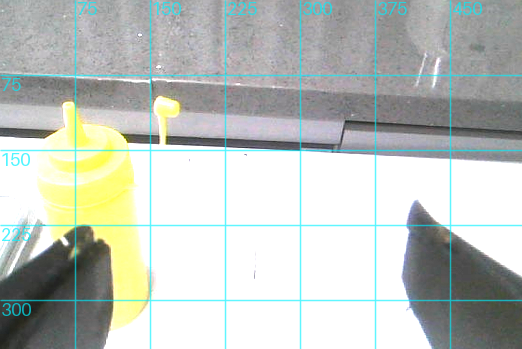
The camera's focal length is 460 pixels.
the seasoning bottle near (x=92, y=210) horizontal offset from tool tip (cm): left 9.9
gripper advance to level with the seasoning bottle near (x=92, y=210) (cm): 15.3
